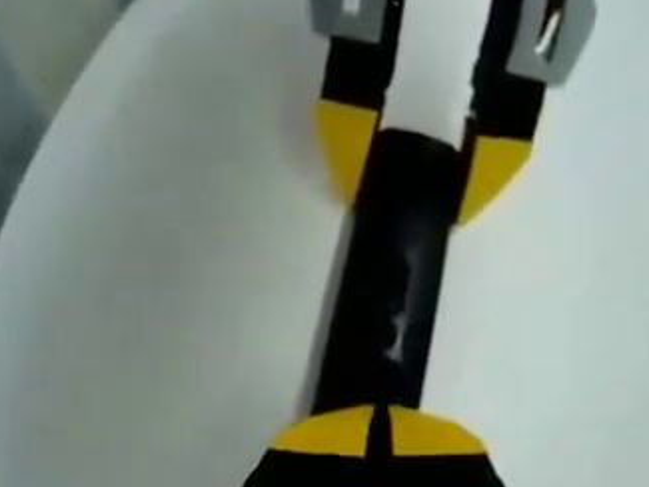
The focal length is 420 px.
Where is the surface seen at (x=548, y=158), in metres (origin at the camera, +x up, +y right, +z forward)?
(0.041, 0.110, 0.186)

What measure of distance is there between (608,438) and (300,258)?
0.538 ft

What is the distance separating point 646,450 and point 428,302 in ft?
0.467

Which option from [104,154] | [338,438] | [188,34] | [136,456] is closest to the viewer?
[338,438]

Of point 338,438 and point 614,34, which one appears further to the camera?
point 614,34

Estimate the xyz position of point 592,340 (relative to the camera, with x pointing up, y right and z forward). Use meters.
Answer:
(-0.048, 0.119, 0.161)

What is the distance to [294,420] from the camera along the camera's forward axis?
0.506 feet

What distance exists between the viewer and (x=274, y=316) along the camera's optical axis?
165mm

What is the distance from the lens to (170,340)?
0.162 meters

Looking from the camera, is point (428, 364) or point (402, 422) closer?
point (402, 422)

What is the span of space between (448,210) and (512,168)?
0.034m

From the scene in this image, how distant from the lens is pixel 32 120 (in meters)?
0.212

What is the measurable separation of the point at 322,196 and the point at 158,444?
0.126 meters

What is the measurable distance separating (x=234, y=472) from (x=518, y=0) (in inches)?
7.68

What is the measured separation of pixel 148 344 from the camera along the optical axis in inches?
6.34

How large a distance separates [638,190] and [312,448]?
0.688 ft

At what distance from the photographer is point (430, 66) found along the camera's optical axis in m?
0.199

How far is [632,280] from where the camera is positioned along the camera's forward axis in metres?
0.169

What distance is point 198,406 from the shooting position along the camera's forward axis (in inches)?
6.10

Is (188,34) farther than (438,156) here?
Yes

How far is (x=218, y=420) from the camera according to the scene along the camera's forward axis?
15.4 cm

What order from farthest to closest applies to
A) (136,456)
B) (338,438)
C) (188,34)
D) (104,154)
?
1. (188,34)
2. (104,154)
3. (136,456)
4. (338,438)

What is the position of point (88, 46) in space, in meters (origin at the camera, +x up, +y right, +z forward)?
(0.128, -0.167, 0.235)
